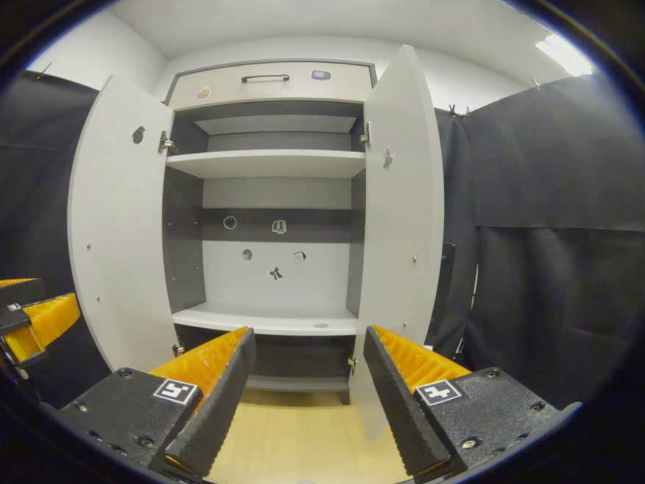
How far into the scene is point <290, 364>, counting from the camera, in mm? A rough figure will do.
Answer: That's 680 millimetres.
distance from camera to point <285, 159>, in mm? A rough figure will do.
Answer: I'd estimate 483 millimetres.
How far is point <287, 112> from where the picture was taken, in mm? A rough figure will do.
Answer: Close to 532 millimetres.
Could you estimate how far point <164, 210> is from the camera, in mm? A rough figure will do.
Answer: That's 483 millimetres.
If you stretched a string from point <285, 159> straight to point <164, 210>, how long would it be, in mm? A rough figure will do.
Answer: Around 330 millimetres.
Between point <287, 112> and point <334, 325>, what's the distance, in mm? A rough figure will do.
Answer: 645 millimetres
